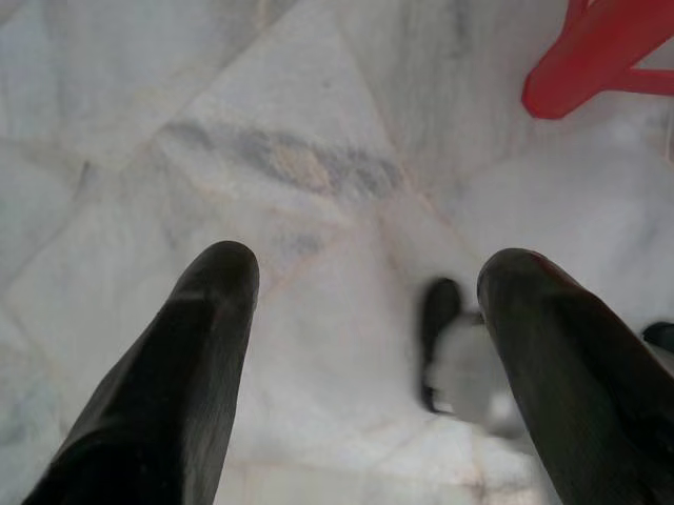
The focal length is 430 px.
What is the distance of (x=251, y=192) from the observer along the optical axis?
678 millimetres

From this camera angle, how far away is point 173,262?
0.70 meters

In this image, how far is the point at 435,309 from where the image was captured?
2.022ft

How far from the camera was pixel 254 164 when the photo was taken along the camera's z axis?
677mm

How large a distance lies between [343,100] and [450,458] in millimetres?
568

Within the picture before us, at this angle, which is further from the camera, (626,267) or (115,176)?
(115,176)

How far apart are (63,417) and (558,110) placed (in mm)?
938

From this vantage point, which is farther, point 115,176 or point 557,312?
point 115,176

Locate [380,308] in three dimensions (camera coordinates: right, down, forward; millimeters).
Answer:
(60, 83, 650)

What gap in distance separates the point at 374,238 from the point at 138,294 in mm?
405

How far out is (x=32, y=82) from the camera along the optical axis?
0.76 meters

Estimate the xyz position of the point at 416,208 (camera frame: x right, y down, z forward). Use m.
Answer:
(0.113, -0.068, 0.641)

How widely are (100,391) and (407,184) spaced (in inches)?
24.00

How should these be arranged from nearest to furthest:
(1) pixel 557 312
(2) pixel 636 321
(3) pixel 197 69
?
1. (1) pixel 557 312
2. (2) pixel 636 321
3. (3) pixel 197 69

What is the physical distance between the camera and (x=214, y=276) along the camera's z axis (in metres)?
0.08

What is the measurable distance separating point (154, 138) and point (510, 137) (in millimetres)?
564

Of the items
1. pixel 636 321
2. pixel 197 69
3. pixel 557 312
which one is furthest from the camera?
pixel 197 69

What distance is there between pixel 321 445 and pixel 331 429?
0.099 feet

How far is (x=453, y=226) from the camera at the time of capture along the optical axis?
0.63 metres

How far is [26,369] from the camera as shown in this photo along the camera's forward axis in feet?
2.48

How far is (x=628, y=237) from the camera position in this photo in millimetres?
605

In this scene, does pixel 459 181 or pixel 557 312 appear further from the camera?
pixel 459 181

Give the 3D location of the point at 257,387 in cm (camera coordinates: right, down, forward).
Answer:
(-13.3, 21.3, 68.2)
